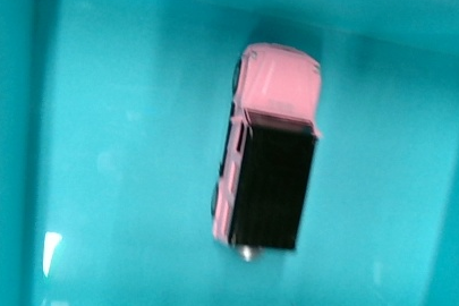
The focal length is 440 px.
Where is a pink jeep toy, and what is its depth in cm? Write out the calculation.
Location: (258, 198)
Opposite edges: (225, 145), (310, 160)
Size in the image = √((310 - 225)² + (160 - 145)²) = 86 px
Actual size ≈ 5.5 cm
Depth = focal length × actual size / size in the image = 440 × 5.5 / 86 = 28.1 cm
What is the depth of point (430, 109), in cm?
32.6
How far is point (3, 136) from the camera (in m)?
0.231
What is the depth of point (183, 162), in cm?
29.3
